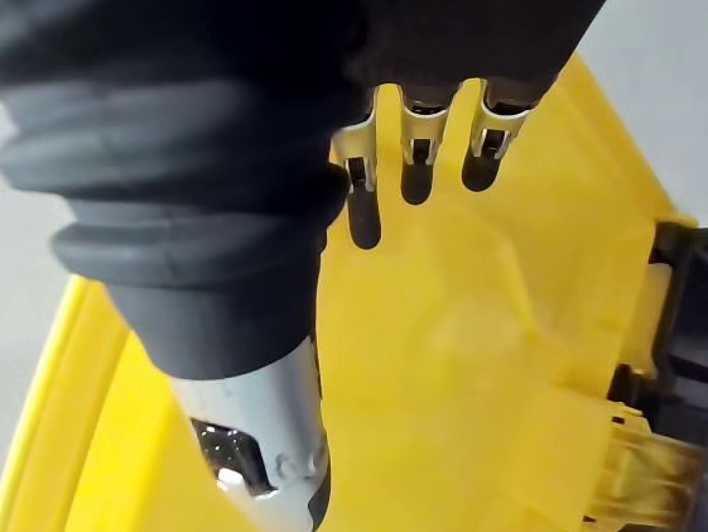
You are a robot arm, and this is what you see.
[request] What's the distance from my viewpoint to the point at (x=407, y=175) in millimetres? Number only.
[reply] 160
[request] between the point at (x=664, y=502) and the point at (x=306, y=364) which is further from camera
[reply] point at (x=664, y=502)
[request] Where along the depth axis is the point at (x=308, y=317), counting from the camera in millimetres? Number only.
[reply] 57
[request] Please report the distance between the lens and the point at (x=133, y=362). Report lengths in millimetres. Number only.
[reply] 138
[request] I'd like the distance from the camera to the point at (x=289, y=125). Report lengths in millimetres. Number only.
[reply] 48
[request] Give the 3D distance separating the point at (x=133, y=362) and the point at (x=407, y=175). Report lengths in millimetres. Number only.
[reply] 127
[request] How far into the scene is the point at (x=622, y=142), counting from the camera in millimetres? Number only.
[reply] 265
[request] how far is it the point at (x=664, y=502) to the point at (x=622, y=142)
Report lengths in millimetres. Number only.
[reply] 271
